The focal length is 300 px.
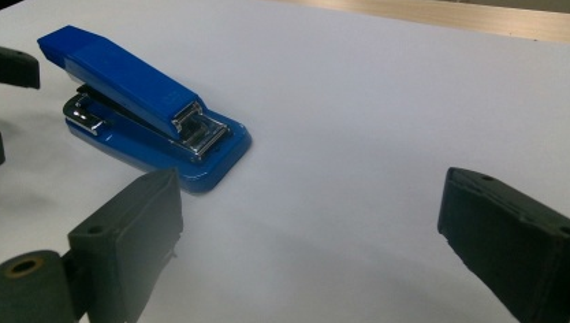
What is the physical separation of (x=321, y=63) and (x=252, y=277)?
0.164m

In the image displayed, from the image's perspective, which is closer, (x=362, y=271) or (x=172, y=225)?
(x=172, y=225)

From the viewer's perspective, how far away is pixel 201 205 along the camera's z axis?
153 mm

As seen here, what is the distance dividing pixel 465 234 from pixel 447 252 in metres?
0.050

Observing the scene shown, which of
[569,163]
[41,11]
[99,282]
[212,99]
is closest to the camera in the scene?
[99,282]

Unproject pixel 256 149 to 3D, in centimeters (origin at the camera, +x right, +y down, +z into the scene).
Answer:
(-1.7, -0.7, 17.5)

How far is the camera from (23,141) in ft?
0.671

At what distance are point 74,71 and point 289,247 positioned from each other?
158 mm

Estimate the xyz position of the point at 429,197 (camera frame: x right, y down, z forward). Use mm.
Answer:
(69, 17, 142)

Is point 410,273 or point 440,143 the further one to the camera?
point 440,143

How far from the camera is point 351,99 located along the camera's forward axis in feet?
0.642

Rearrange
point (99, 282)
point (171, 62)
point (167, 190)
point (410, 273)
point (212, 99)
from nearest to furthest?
point (99, 282), point (167, 190), point (410, 273), point (212, 99), point (171, 62)

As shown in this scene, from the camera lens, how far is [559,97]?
6.88 inches

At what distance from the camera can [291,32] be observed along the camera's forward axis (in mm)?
264

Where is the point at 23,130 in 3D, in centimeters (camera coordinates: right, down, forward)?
(-19.0, -2.2, 21.3)

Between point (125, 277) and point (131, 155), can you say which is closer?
point (125, 277)

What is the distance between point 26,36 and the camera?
0.328 m

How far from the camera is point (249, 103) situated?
205 millimetres

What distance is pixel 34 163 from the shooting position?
0.189m

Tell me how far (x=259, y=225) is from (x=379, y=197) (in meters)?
0.060

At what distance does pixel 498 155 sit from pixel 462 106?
40 mm

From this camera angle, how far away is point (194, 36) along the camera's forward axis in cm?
28.1

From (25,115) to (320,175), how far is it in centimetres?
23.3
